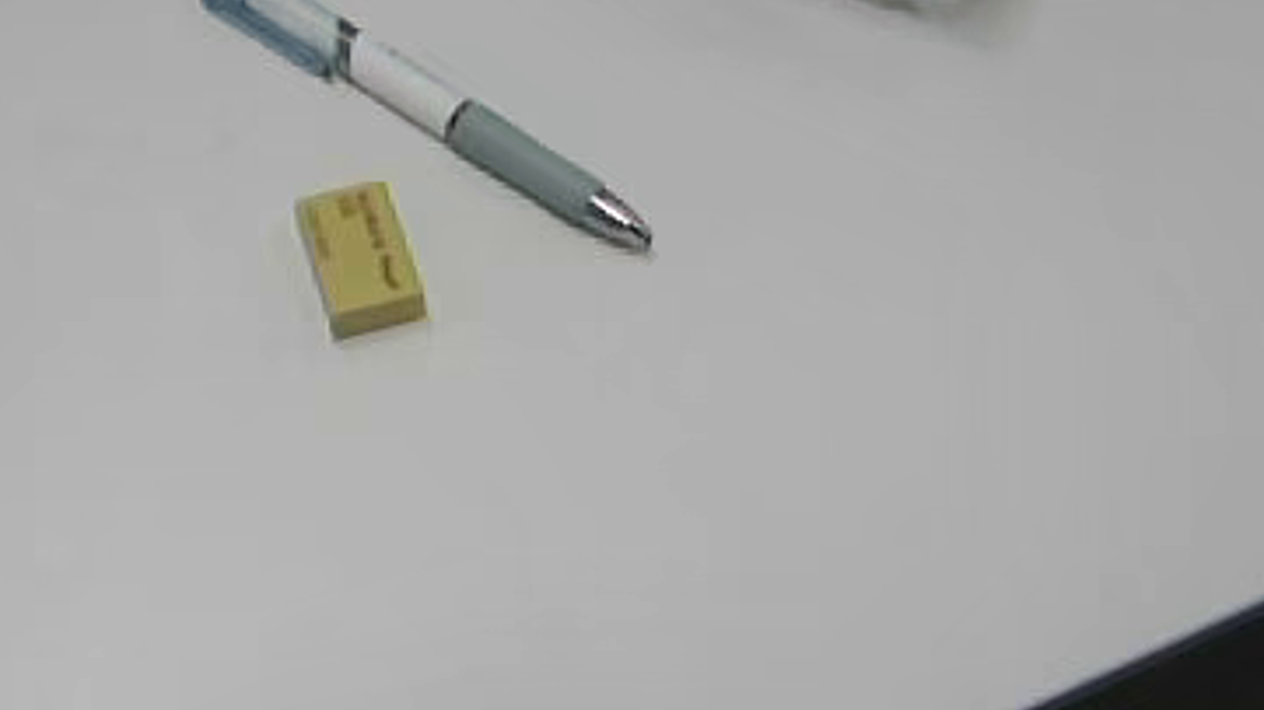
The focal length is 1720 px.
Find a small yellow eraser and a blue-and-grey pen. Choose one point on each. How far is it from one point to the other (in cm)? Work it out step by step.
Small yellow eraser: at (355, 243), depth ≈ 38.2 cm
Blue-and-grey pen: at (278, 15), depth ≈ 41.7 cm
Offset in the image plane ≈ 6.2 cm
Depth offset = 41.7 - 38.2 = 3.5 cm
Total distance = √(offset in the image plane² + depth offset²) = √(6.2² + 3.5²) = 7.1 cm
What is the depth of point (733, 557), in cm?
36.1
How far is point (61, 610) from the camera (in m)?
0.351
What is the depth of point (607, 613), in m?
0.355
